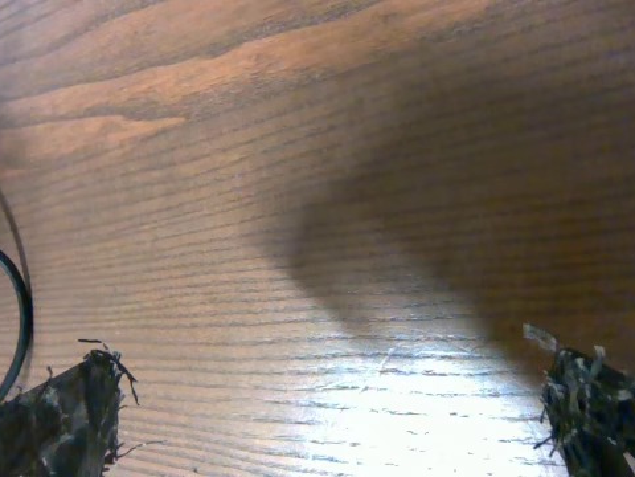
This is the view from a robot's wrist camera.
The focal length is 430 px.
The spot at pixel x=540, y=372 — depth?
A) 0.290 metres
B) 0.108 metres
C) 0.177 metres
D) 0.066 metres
B
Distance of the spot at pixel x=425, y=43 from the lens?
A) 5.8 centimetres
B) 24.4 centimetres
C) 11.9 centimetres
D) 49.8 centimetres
C
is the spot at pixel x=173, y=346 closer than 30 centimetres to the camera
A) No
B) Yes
B
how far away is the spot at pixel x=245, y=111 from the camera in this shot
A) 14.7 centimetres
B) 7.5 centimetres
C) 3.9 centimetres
A
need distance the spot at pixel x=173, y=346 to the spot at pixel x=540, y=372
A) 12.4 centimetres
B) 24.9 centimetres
A
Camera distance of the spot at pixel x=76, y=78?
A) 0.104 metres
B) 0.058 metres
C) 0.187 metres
C
